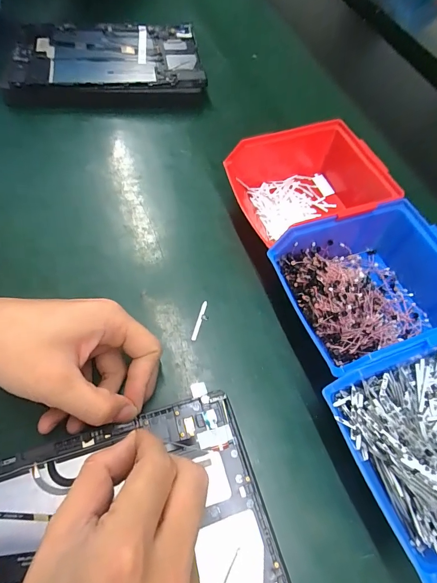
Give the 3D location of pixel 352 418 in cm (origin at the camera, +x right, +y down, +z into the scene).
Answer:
(9.5, 9.0, 23.8)

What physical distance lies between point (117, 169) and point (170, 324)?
7.97 inches

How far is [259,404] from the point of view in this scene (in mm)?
268

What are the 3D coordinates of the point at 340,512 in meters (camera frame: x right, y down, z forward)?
(0.086, 0.156, 0.238)

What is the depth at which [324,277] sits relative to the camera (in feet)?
0.935

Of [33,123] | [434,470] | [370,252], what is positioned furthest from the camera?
[33,123]

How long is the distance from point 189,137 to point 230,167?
0.360 feet

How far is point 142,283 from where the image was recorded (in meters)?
0.316

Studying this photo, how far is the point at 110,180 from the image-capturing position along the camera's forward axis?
376 mm

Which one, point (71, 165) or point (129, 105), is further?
point (129, 105)

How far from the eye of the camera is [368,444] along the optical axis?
23.0 cm

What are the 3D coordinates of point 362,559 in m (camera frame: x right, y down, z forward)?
(0.095, 0.178, 0.224)

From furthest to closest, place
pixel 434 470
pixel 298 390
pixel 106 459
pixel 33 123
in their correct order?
pixel 33 123 > pixel 298 390 > pixel 434 470 > pixel 106 459

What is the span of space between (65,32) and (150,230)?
13.99 inches

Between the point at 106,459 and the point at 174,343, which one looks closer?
the point at 106,459

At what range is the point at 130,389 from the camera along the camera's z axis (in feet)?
0.753

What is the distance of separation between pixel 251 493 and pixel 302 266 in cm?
17.5

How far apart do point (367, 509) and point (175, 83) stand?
1.619 feet

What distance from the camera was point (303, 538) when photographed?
8.98 inches

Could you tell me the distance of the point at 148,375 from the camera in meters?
0.233

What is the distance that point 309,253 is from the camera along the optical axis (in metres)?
0.305

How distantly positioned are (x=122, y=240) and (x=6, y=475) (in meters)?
0.212

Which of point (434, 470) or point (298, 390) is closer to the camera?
point (434, 470)
